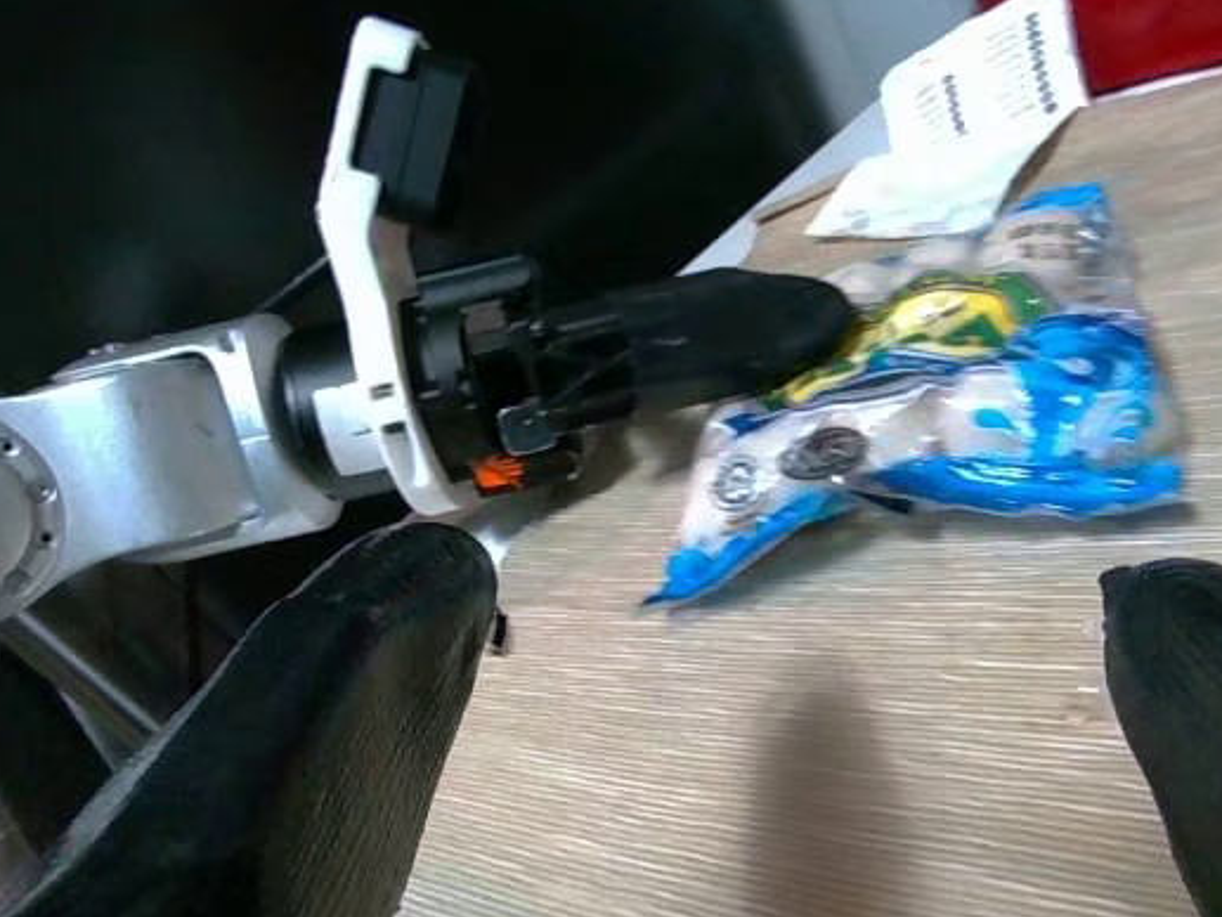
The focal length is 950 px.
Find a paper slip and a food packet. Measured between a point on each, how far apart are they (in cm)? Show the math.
Paper slip: at (979, 100), depth ≈ 34.3 cm
Food packet: at (993, 384), depth ≈ 18.0 cm
Offset in the image plane ≈ 12.9 cm
Depth offset = 34.3 - 18.0 = 16.3 cm
Total distance = sqrt(offset in the image plane^2 + depth offset^2) = sqrt(12.9^2 + 16.3^2) = 20.8 cm
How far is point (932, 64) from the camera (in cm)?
35.8
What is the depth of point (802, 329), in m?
0.229
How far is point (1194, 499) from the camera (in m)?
0.156
